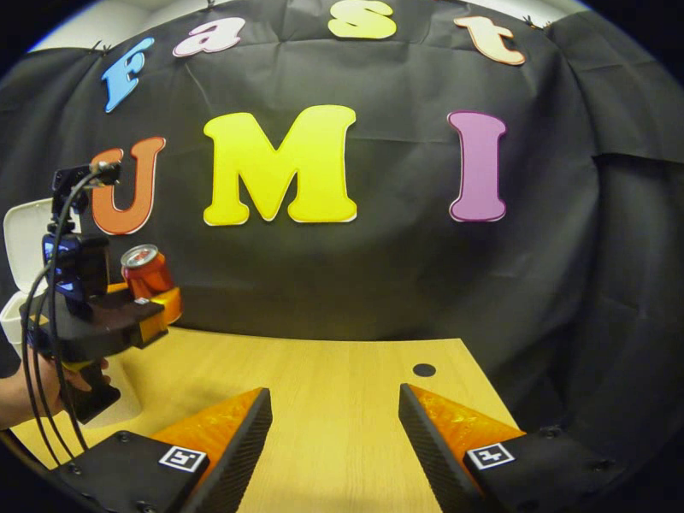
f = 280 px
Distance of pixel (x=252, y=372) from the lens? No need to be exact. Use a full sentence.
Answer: From the lens, pixel (x=252, y=372) is about 54cm away.
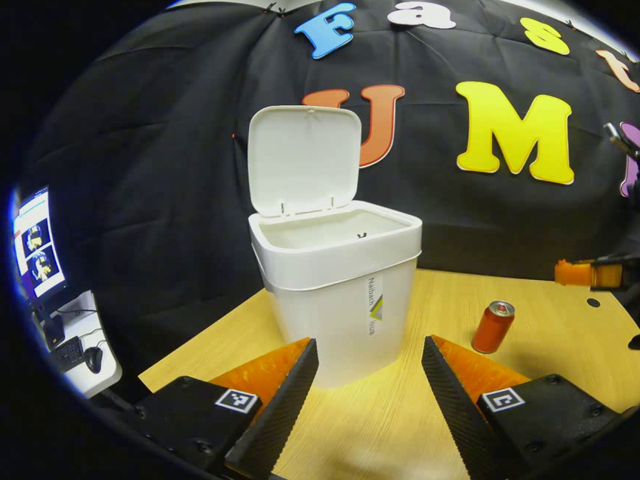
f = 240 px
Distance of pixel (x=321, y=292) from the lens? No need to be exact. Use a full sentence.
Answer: From the lens, pixel (x=321, y=292) is about 23cm away.
